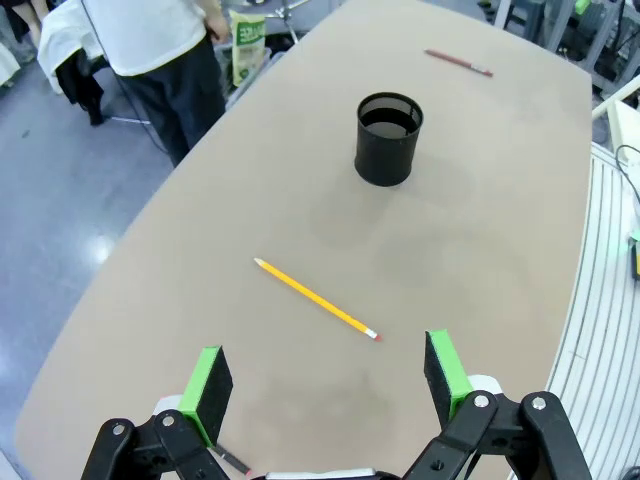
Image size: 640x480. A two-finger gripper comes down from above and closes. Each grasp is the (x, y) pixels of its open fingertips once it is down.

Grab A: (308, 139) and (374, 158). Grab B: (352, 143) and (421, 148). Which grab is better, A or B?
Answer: B

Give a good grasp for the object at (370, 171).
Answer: [[349, 139], [417, 156]]

